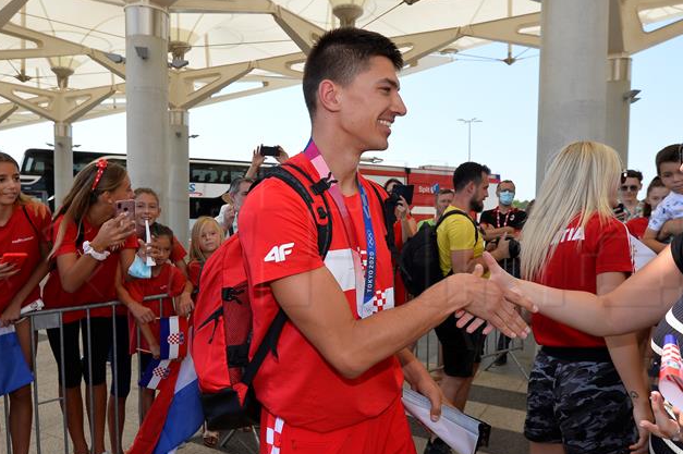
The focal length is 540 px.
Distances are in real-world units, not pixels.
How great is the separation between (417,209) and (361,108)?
21.8 meters

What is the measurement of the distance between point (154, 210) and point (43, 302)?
3.37 feet

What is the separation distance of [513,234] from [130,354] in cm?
526

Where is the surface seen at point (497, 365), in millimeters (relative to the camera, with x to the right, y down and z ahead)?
(1965, 1747, 6706)

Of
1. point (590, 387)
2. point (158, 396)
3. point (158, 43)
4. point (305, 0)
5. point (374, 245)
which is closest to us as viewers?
point (374, 245)

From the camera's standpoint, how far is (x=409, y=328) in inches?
61.3

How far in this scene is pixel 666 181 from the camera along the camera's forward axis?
14.2ft

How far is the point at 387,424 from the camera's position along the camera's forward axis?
6.20 feet

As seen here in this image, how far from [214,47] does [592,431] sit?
79.8 feet

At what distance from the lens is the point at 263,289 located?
170 centimetres

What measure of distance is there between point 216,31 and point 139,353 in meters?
20.4

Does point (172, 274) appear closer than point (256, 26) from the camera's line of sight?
Yes

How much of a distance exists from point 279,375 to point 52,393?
202 inches

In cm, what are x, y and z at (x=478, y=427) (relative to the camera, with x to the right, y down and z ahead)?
(53, 77, 205)

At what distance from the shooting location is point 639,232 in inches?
203

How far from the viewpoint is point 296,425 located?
173 cm

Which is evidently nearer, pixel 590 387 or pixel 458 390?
pixel 590 387

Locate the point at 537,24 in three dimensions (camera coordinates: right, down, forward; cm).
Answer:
(625, -645, 1705)

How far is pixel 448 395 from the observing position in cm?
440

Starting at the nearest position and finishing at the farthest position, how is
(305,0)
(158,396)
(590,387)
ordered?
(590,387), (158,396), (305,0)

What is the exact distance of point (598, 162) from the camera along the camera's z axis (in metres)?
2.56

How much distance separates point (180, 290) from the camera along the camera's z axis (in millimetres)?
4469

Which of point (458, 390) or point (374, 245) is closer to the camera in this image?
point (374, 245)
